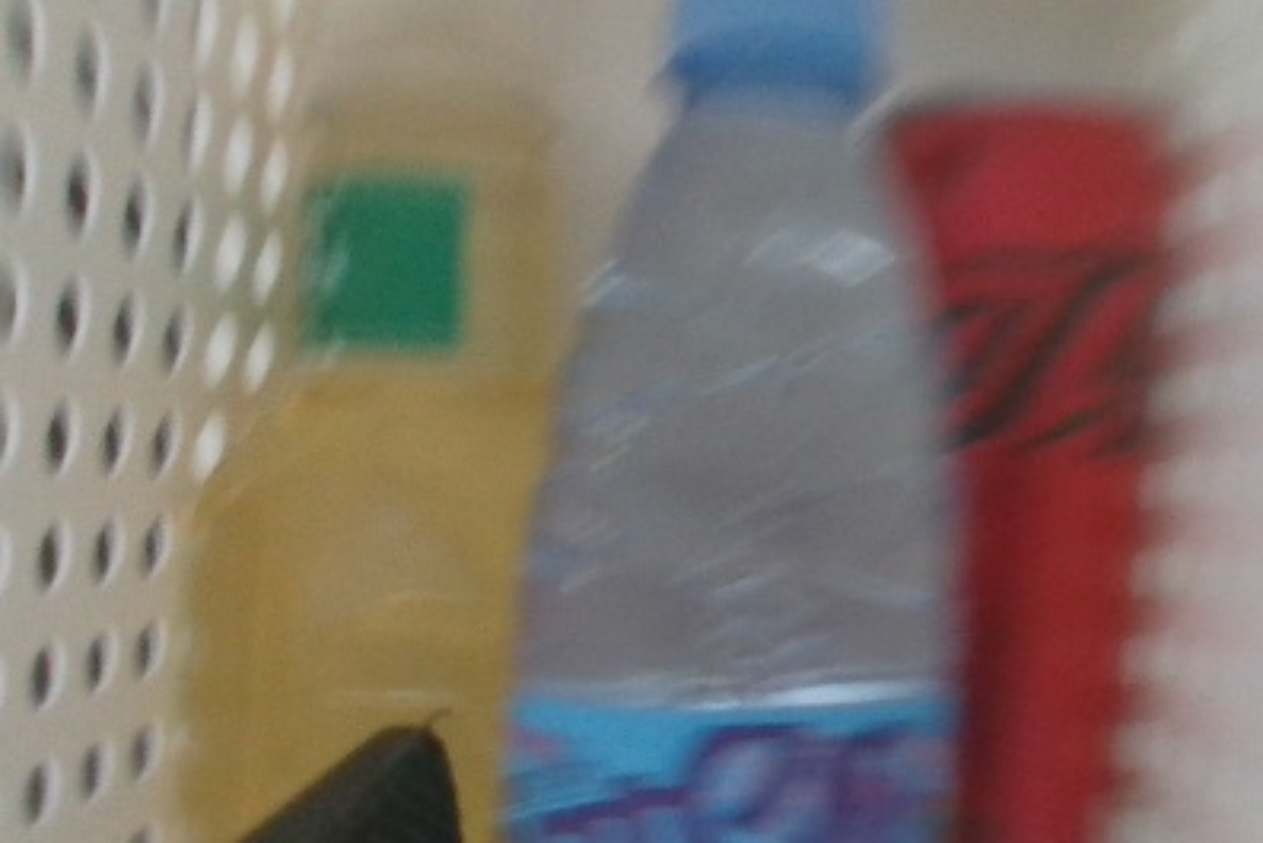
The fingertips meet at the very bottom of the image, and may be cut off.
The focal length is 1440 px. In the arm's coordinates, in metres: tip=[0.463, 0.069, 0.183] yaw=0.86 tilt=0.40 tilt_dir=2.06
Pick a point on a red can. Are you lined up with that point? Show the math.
Red can: at (1041, 516)
Spot straight below the gripper: (802, 691)
Offset right in the image ≈ 0.046 m
Offset up in the image ≈ 0.021 m
Image right, in the arm's axes = (cos(yaw), sin(yaw)) = (cos(0.86), sin(0.86)) = (0.652, 0.758)
Image up, in the arm's axes = (-sin(yaw), cos(yaw)) = (-0.758, 0.652)
Move = offset right * image right + offset up * image up = 0.046 * (0.652, 0.758) + 0.021 * (-0.758, 0.652) = (0.014, 0.049) m
Goal = tip + move = (0.463, 0.069) + (0.014, 0.049) = (0.477, 0.118) m
Length of the move = sqrt(0.014^2 + 0.049^2) = 0.051 m
Lined up (within 0.02 m)? 0.051 >= 0.02, so no
